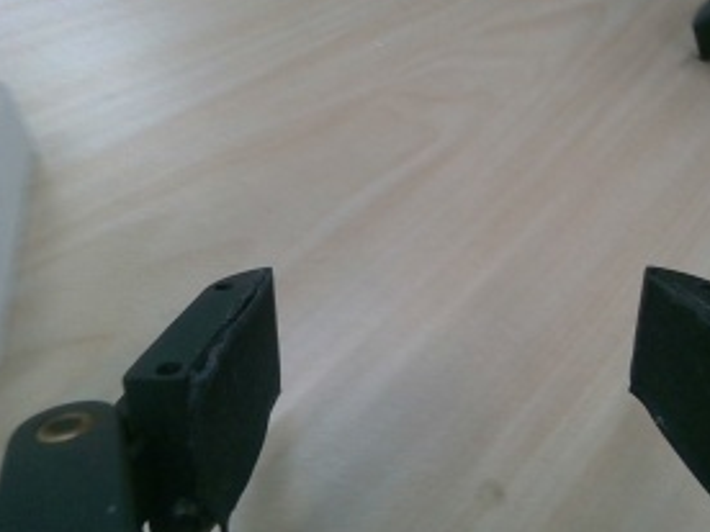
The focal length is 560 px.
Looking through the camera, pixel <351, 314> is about 14 cm away.
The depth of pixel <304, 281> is 15 cm.
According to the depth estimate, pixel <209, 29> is 21 cm from the camera.
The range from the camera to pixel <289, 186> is 17 cm.
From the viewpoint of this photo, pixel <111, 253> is 15 cm away.
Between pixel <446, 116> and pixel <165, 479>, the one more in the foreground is pixel <165, 479>.
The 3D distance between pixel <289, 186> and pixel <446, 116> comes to 6 cm.
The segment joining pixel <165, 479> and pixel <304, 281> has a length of 8 cm.
